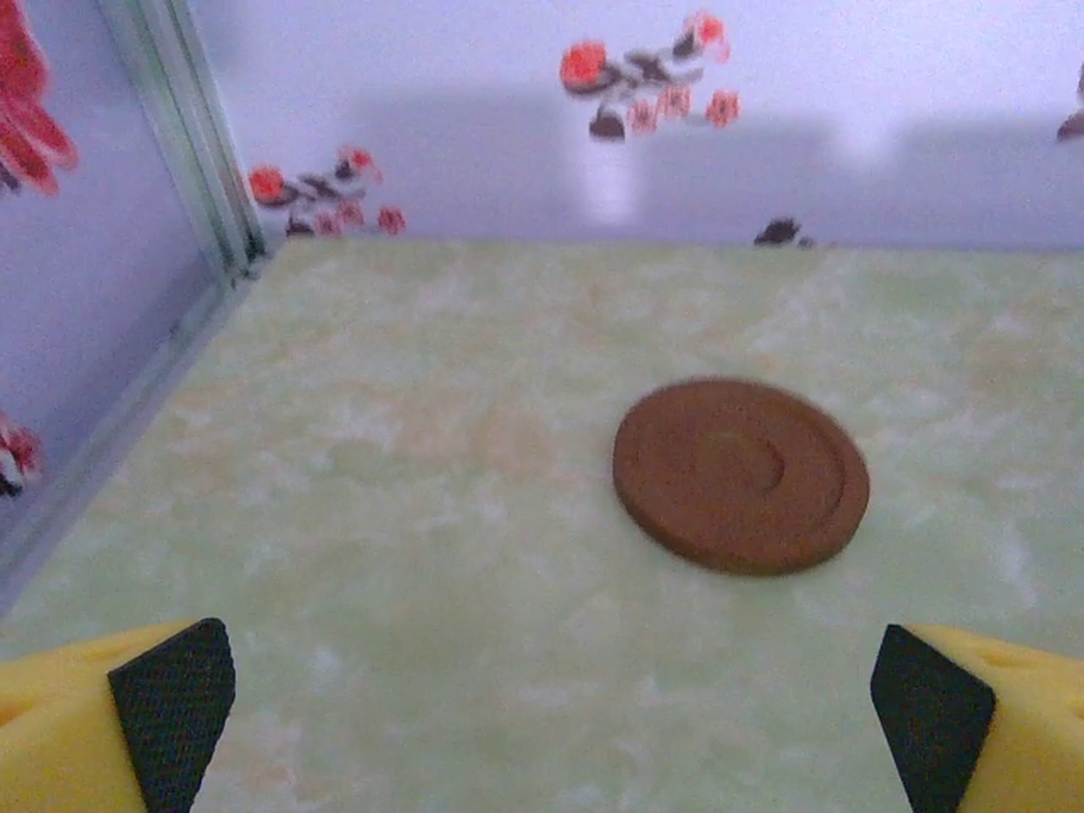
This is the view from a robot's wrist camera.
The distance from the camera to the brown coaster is 290 millimetres.
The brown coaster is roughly 110 millimetres across.
